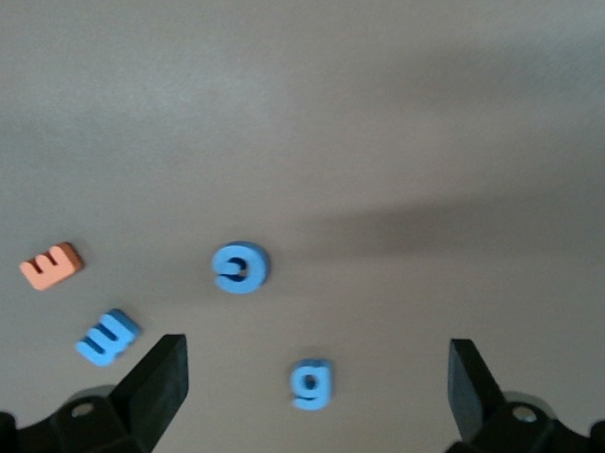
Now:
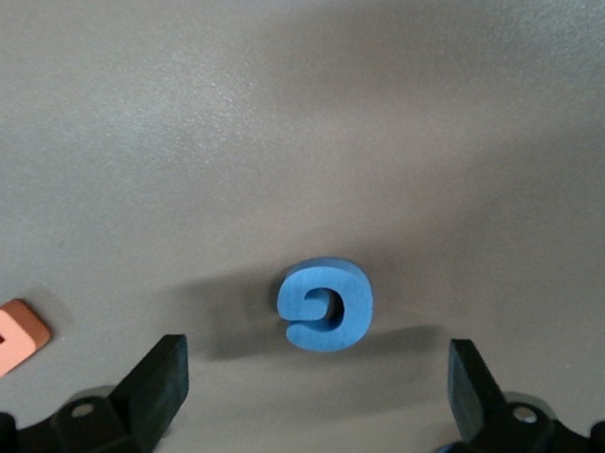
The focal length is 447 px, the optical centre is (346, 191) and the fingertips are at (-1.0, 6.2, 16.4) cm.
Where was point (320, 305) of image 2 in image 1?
[236, 267]
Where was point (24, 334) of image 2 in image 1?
[69, 262]
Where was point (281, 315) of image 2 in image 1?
[214, 270]
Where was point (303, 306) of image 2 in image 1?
[226, 266]
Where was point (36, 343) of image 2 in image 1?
[74, 269]
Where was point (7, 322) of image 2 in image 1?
[60, 254]
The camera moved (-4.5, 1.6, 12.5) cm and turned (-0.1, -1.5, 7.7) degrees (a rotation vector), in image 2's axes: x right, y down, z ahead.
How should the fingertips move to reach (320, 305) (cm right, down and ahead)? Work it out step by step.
Match in image 1: (236, 267)
Lens distortion: small
Without the rotation = (236, 267) rotated by (0.1, 1.5, -7.7) degrees = (259, 279)
Shift in x = 259 - 320 = -61 px
Pixels from centre = 259 - 346 = -87 px
Depth = (focal length * move right - pixels from centre * move ahead) / shift = (447 * (-4.5) - (-87) * 12.5) / (-61) = (-2011.5 - (-1087.5)) / (-61) = -924 / (-61) = 15.1 cm
Right of the camera = (x - centre x) * depth / focal length = (320 - 346) * 15.1 / 447 = -0.9 cm
Down from the camera = (y - centre y) * depth / focal length = (305 - 191) * 15.1 / 447 = 3.9 cm
Offset = (right, down, depth) - fingertips = (-0.9, 3.9, 15.1) - (-1.0, 6.2, 16.4) = (0.1, -2.3, -1.3) cm
Between the fingers? no
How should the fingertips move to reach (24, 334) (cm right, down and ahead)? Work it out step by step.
Match in image 1: (69, 262)
Lens distortion: small
Without the rotation = (69, 262) rotated by (0.1, 1.5, -7.7) degrees = (97, 295)
Shift in x = 97 - 24 = 73 px
Pixels from centre = 97 - 346 = -249 px
Depth = (focal length * move right - pixels from centre * move ahead) / shift = (447 * (-4.5) - (-249) * 12.5) / 73 = (-2011.5 - (-3112.5)) / 73 = 1101 / 73 = 15.1 cm
Right of the camera = (x - centre x) * depth / focal length = (24 - 346) * 15.1 / 447 = -10.9 cm
Down from the camera = (y - centre y) * depth / focal length = (334 - 191) * 15.1 / 447 = 4.8 cm
Offset = (right, down, depth) - fingertips = (-10.9, 4.8, 15.1) - (-1.0, 6.2, 16.4) = (-9.9, -1.4, -1.3) cm
Between the fingers? no
